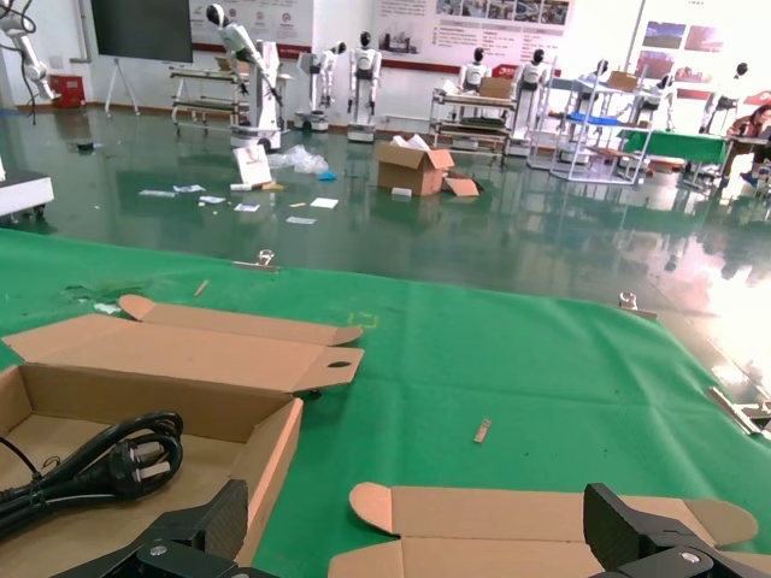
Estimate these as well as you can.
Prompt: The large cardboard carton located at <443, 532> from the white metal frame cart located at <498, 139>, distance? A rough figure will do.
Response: ~577 centimetres

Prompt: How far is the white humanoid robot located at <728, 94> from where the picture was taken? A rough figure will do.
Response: That's 496 centimetres.

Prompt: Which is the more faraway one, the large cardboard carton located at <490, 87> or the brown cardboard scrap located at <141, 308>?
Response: The large cardboard carton, it's more distant.

